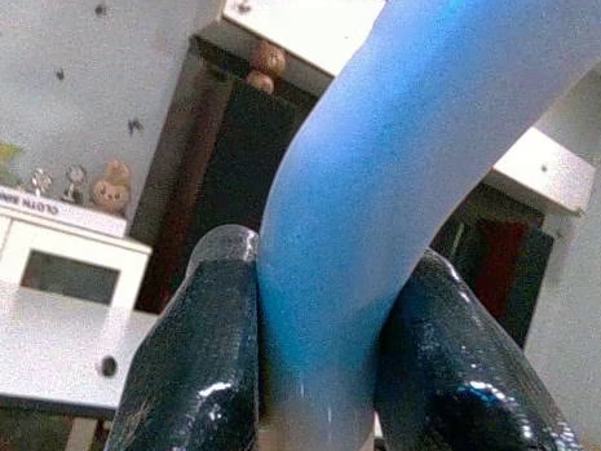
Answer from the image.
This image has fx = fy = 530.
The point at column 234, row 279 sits seven centimetres from the camera.
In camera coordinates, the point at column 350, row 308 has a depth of seven centimetres.
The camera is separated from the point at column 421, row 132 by six centimetres.
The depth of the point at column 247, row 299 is seven centimetres.
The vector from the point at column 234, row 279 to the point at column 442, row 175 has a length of three centimetres.
